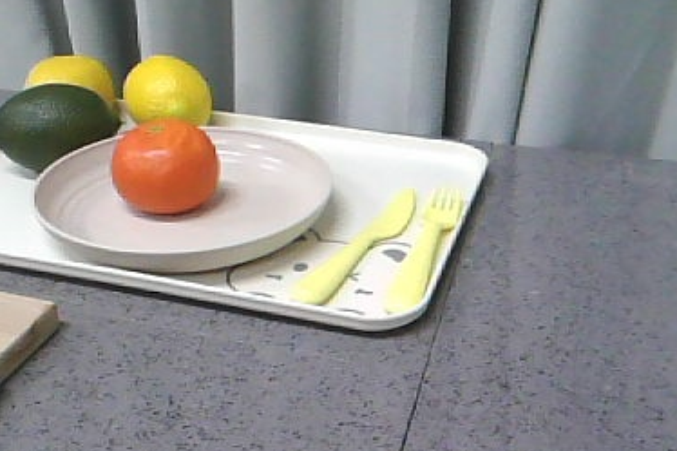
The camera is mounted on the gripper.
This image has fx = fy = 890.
Question: How wide should I open the fingers to get around the orange at (165, 163) (cm)? Return JSON.
Answer: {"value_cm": 7.0}

Question: For the log: distance between the plate at (274, 191) and the orange at (165, 163) (cm)? Return JSON.
Answer: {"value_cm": 10.0}

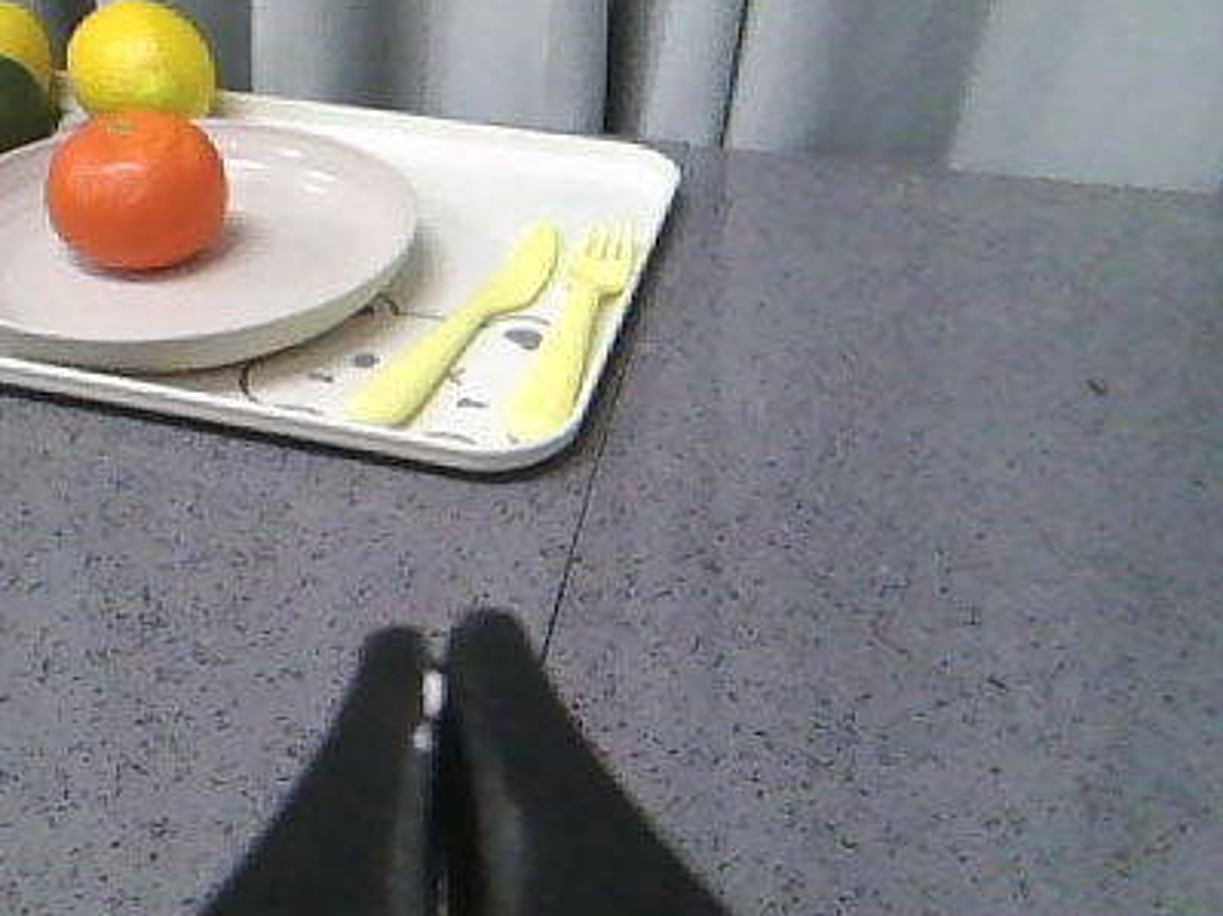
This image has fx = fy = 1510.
Question: For the log: distance between the orange at (139, 194) and the plate at (323, 219) (cm)? Return JSON.
Answer: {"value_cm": 10.6}

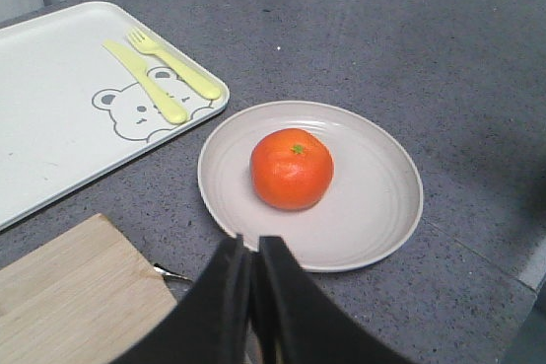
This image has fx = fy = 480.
Question: For the log: distance between the orange at (292, 167) and the fork at (145, 44) (cm)? Return JSON.
Answer: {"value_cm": 28.3}

